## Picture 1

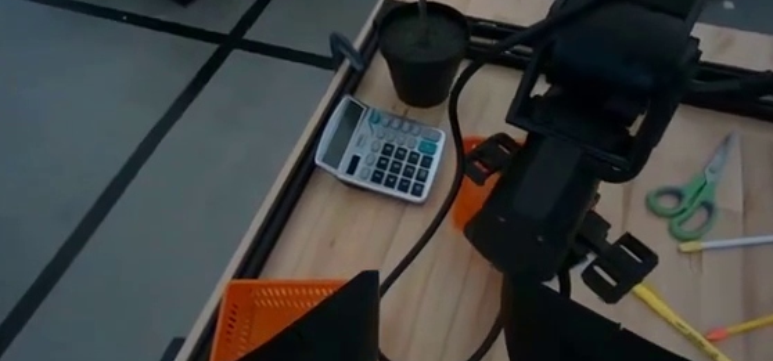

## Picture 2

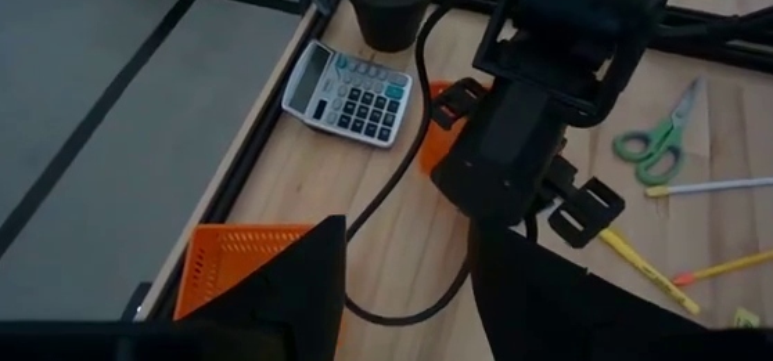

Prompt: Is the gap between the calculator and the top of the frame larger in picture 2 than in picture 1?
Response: no

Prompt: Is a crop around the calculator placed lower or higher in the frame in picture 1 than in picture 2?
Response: lower

